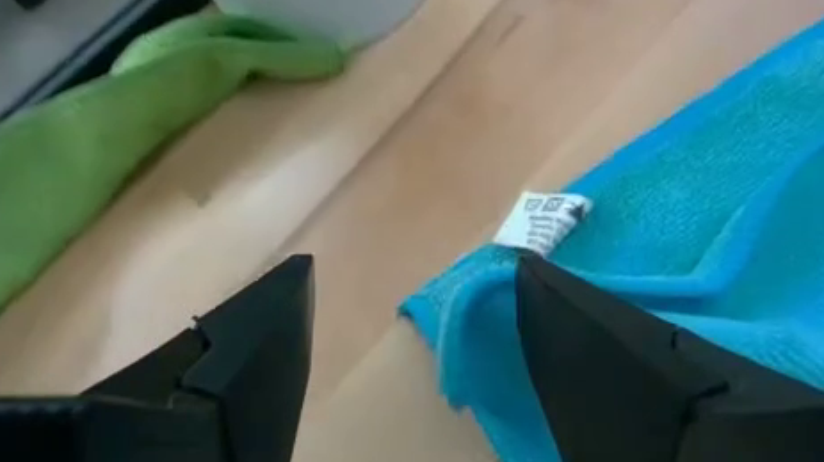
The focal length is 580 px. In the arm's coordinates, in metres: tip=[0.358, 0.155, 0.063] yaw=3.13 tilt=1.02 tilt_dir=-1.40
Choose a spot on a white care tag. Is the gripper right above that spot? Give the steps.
White care tag: pixel (541, 217)
Spot straight below the gripper: (453, 358)
Gap right in the picture: about 0.028 m
Gap up in the picture: about 0.037 m
Picture right, in the arm's axes = (cos(yaw), sin(yaw)) = (cos(3.13), sin(3.13)) = (-1.000, 0.012)
Picture up, in the arm's axes = (-sin(yaw), cos(yaw)) = (-0.012, -1.000)
Move = gap right * picture right + gap up * picture up = 0.028 * (-1.000, 0.012) + 0.037 * (-0.012, -1.000) = (-0.028, -0.037) m
New position = tip + move = (0.358, 0.155) + (-0.028, -0.037) = (0.330, 0.118) m
Distance to move = sqrt((-0.028)^2 + (-0.037)^2) = 0.046 m
Lined up (within 0.02 m)? 0.046 >= 0.02, so no
